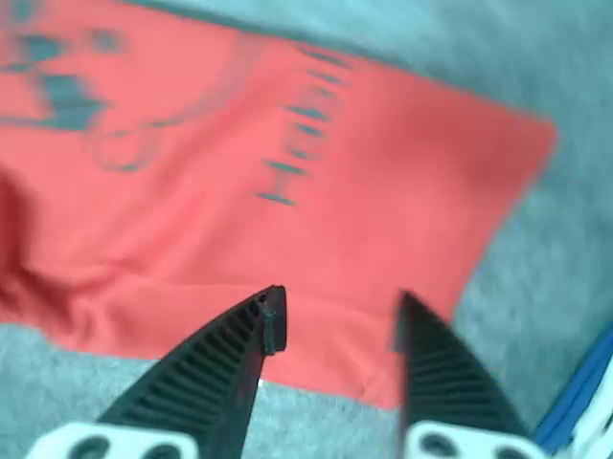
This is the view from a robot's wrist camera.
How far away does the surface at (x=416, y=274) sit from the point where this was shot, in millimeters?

195 mm

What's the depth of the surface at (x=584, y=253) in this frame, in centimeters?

18.9 cm

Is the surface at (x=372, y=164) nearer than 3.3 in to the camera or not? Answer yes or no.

no

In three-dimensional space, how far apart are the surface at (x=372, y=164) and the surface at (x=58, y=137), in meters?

0.126 m

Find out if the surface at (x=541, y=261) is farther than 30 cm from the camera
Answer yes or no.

no

